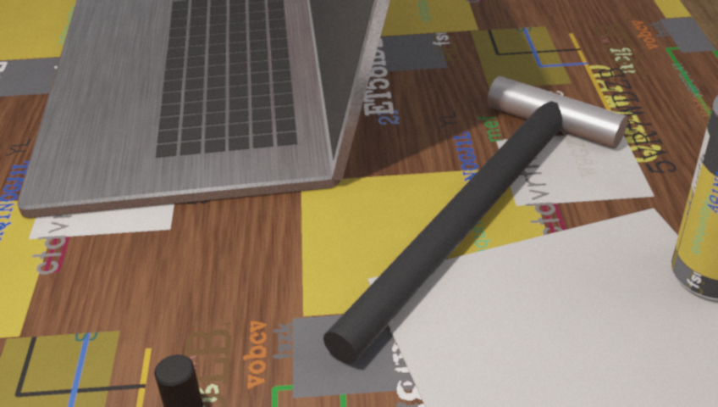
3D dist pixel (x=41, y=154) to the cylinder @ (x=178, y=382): 29 cm
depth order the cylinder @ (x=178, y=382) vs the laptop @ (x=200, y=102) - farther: the laptop
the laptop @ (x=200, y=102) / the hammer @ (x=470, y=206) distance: 26 cm
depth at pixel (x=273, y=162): 67 cm
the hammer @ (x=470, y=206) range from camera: 61 cm
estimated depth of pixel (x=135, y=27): 84 cm
